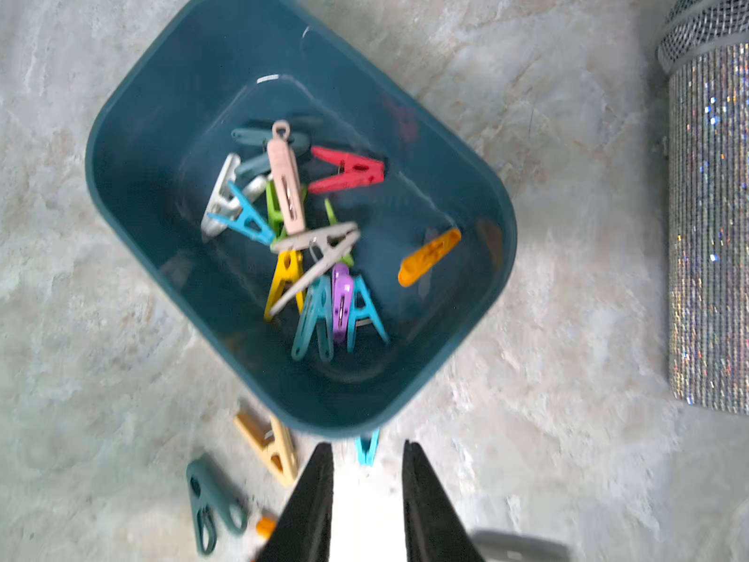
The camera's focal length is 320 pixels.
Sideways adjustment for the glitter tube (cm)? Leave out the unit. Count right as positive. 19.3
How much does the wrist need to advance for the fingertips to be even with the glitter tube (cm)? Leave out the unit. 10.4
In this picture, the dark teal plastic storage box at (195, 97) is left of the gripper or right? left
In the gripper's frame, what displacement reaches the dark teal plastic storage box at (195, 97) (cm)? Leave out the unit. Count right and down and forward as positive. -12.6, -9.6, 21.0
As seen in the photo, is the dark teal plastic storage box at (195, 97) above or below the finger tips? above
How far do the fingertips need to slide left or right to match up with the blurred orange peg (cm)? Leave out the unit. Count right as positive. 4.6
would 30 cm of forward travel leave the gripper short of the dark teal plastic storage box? no
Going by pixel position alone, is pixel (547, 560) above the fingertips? no
